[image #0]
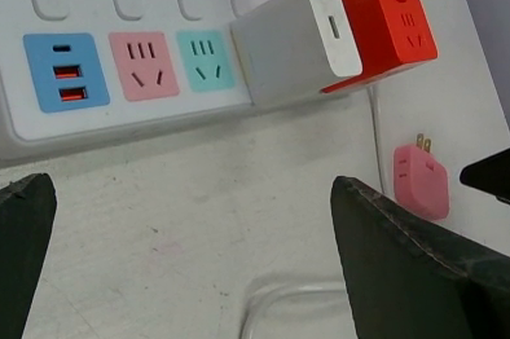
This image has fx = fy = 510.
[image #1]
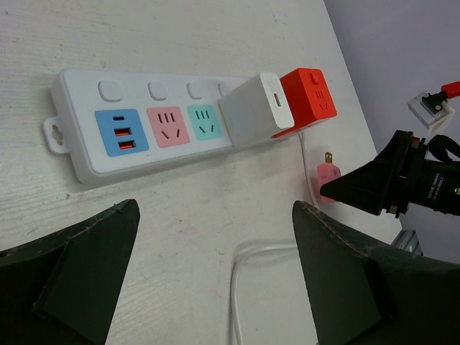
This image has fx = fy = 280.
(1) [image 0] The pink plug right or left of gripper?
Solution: right
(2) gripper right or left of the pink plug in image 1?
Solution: left
